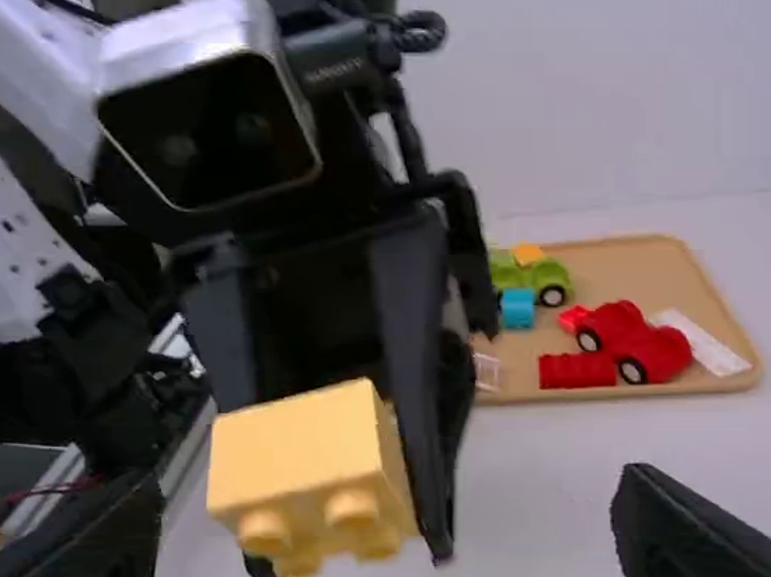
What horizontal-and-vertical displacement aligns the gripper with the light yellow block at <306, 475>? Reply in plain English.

Just 0.014 meters left and 0.005 meters up.

